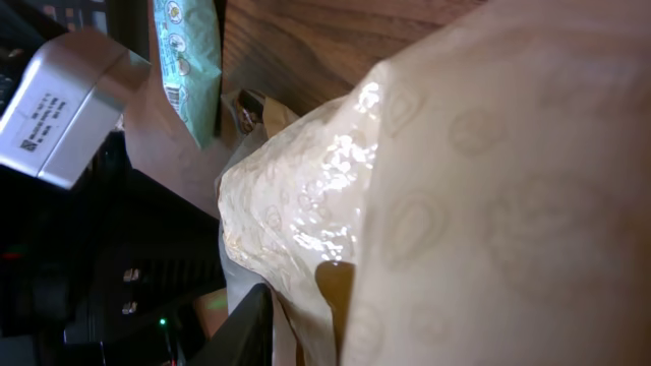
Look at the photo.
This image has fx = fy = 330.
**Say the depth of point (x=356, y=222).**
8.3 cm

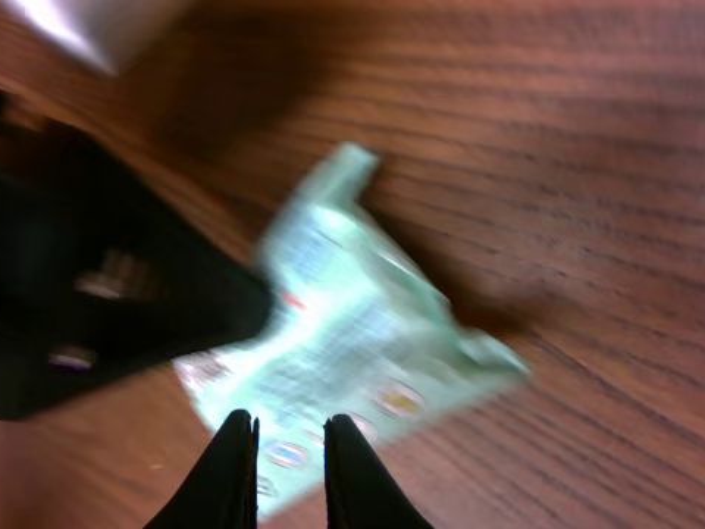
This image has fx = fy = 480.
**Say the depth of point (x=392, y=375).**
13.1 cm

